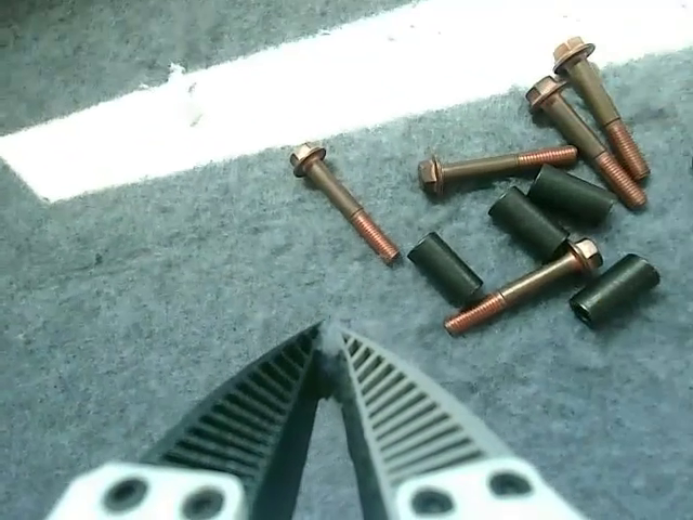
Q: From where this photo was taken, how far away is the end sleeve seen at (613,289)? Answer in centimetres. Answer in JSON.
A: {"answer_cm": 21.3}
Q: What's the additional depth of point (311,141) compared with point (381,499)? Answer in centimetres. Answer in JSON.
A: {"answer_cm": 18.8}
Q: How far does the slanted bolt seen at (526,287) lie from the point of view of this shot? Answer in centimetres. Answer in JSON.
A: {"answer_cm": 22.4}
